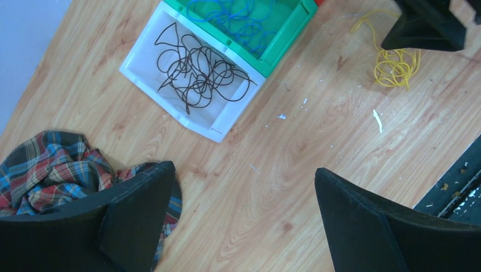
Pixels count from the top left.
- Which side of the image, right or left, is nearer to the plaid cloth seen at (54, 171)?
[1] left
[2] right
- 1
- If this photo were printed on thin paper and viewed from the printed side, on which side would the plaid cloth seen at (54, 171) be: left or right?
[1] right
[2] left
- 2
